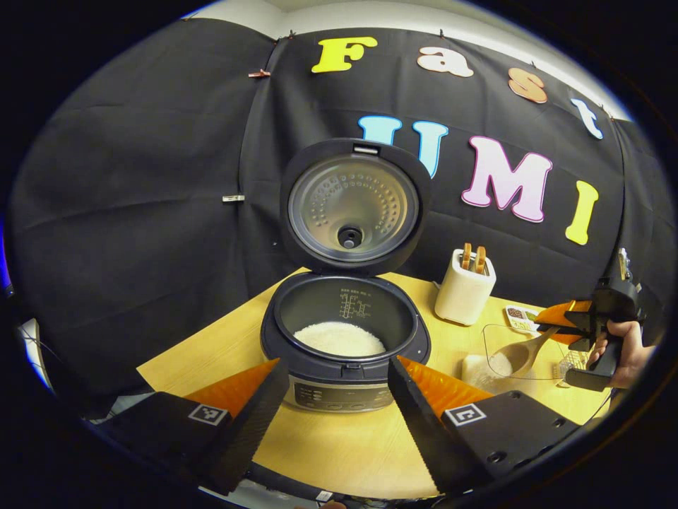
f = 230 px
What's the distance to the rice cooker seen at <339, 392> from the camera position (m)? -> 0.204
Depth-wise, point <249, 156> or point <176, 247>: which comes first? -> point <176, 247>
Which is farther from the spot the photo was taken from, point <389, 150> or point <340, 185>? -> point <340, 185>
